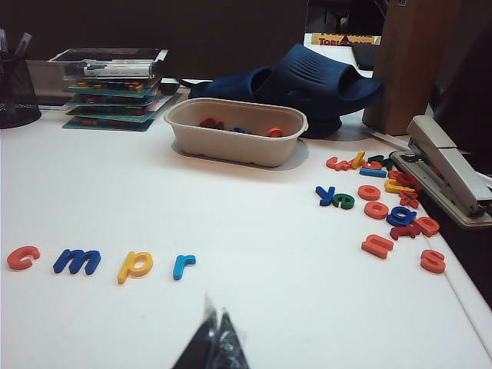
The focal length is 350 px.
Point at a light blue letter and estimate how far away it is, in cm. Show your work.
Position in the image: (183, 265)
Edge pixels: (172, 274), (190, 254)
Apparent size = √((190 − 172)² + (274 − 254)²) = 27 px
Physical size ≈ 2.3 cm
Depth = focal length × physical size ÷ apparent size = 350 × 2.3 ÷ 27 = 29.8 cm
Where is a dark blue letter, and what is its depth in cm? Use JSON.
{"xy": [78, 262], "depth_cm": 29.6}
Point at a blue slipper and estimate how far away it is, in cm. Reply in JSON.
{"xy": [307, 85], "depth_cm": 49.4}
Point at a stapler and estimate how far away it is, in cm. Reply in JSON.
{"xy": [446, 164], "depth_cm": 38.1}
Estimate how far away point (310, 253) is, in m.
0.319
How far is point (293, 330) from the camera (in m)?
0.250
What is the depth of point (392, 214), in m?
0.365
